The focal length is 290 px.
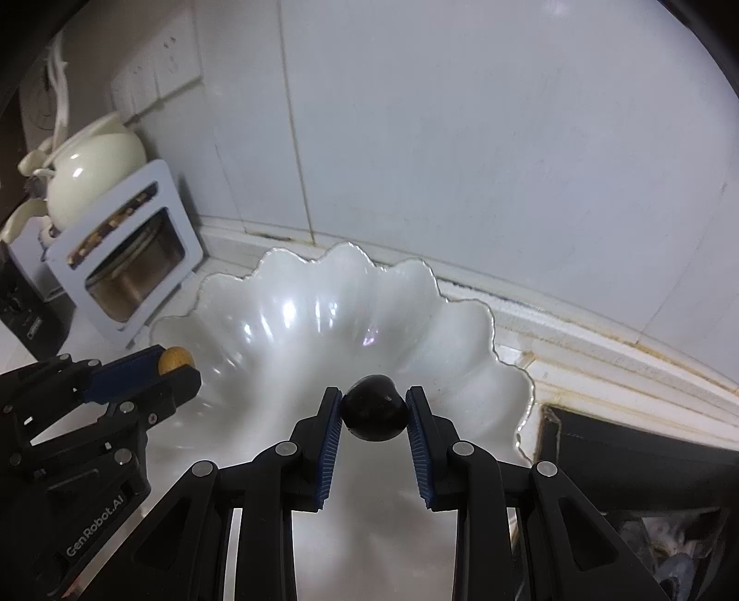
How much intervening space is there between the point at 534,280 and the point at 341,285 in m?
0.161

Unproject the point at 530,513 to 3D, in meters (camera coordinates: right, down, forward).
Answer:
(0.044, 0.054, 0.056)

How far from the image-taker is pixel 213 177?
0.869 ft

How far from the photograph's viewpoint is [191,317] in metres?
0.205

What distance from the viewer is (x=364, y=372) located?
22.9 centimetres

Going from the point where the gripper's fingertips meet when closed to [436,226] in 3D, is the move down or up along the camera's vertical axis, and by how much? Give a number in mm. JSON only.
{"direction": "up", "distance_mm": 108}

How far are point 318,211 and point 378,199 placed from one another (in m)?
0.065

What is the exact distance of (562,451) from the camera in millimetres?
175

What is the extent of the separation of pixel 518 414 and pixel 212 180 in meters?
0.371

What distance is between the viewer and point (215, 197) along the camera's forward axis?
0.290 meters

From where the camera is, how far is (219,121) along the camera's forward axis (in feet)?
0.659

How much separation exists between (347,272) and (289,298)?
5.4 centimetres

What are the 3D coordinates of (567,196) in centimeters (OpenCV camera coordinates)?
(12.8, -8.0, 14.3)

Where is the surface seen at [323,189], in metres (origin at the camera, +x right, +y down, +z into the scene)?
(-0.043, -0.111, 0.227)

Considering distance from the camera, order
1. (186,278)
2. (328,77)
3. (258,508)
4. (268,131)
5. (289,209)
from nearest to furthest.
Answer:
(258,508), (328,77), (268,131), (289,209), (186,278)

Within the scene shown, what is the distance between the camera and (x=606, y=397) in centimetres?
20.1

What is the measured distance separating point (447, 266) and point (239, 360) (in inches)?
7.72

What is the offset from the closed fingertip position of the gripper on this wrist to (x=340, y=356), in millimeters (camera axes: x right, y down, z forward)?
(-29, -4, 109)

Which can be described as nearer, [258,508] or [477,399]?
[258,508]

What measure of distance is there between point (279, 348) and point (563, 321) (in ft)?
0.827

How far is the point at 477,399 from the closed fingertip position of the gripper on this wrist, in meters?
0.089

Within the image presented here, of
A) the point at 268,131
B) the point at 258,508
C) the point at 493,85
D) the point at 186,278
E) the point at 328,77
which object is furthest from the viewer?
the point at 186,278

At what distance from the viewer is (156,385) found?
95 millimetres

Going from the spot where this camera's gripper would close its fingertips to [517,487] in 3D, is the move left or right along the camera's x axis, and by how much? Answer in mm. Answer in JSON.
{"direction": "right", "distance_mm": 40}

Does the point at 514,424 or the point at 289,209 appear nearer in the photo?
the point at 514,424

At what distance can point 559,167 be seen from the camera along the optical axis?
0.133 metres
